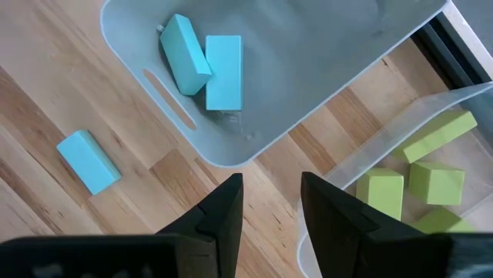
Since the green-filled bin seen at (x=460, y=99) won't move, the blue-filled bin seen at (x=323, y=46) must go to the right in the image to meet it.
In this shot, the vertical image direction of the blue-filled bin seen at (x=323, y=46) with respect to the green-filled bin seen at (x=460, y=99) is up.
